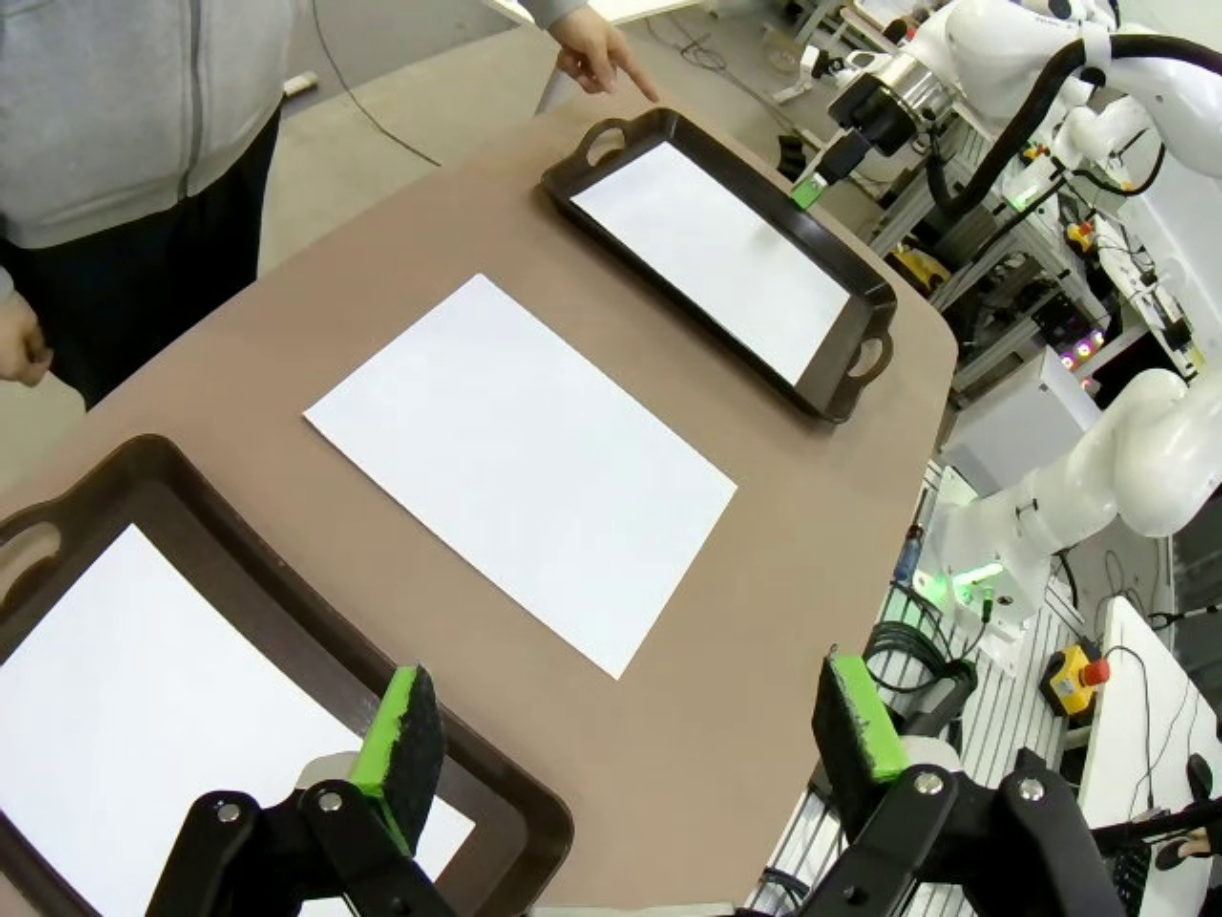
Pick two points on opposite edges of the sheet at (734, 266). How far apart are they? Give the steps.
Actual size ~ 29.7 cm
Endpoints: (619, 169), (822, 340)
Size in pixels = sqrt((822 - 619)**2 + (340 - 169)**2) = 265 px
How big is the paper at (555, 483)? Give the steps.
Actual size ~ 29.6 cm
Endpoints: (388, 345), (677, 585)
Size in pixels = sqrt((677 - 388)**2 + (585 - 345)**2) = 376 px
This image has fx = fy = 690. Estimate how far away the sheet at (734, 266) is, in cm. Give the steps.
Depth = focal length * actual size / size in pixels = 690 * 29.7 / 265 = 77.3 cm
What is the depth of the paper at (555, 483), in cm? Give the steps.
Depth = focal length * actual size / size in pixels = 690 * 29.6 / 376 = 54.3 cm
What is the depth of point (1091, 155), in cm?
152.6
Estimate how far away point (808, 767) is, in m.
0.502
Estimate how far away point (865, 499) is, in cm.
66.1
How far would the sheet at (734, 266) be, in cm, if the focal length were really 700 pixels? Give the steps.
Depth = focal length * actual size / size in pixels = 700 * 29.7 / 265 = 78.5 cm
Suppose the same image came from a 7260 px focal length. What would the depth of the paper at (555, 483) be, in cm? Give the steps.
Depth = focal length * actual size / size in pixels = 7260 * 29.6 / 376 = 571.5 cm
